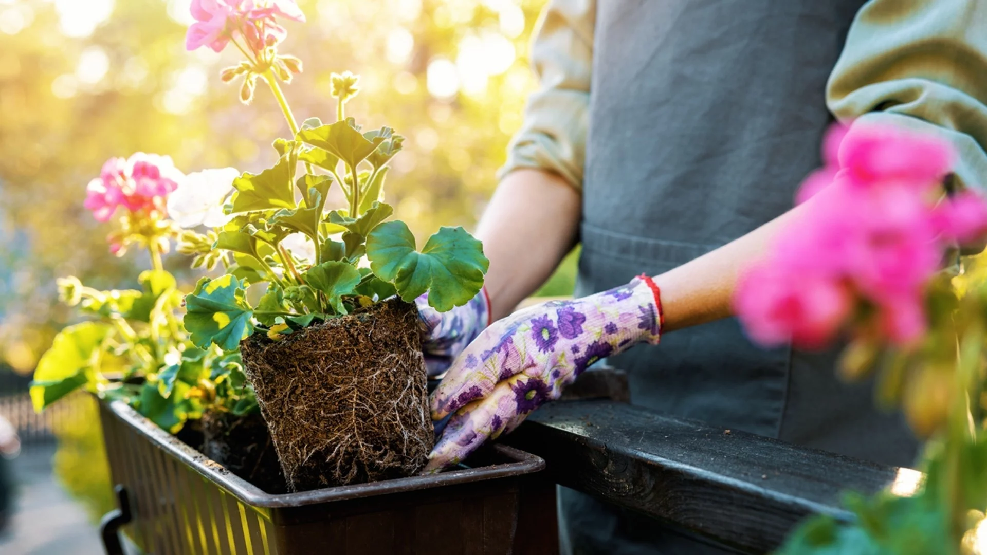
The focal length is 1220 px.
What is the true 3D distance from the surface at (252, 339) to the gardening glove at (536, 363)? Answer: 7.7 inches
Need depth of the planter rim at (318, 496) from the camera. Answer: 27.1 inches
distance camera the gardening glove at (536, 363) Answer: 33.3 inches
Estimate depth: the pink geranium flower at (861, 240). Answer: 17.9 inches
Distance of the exposed root at (345, 397) from the lens? Answer: 30.6 inches
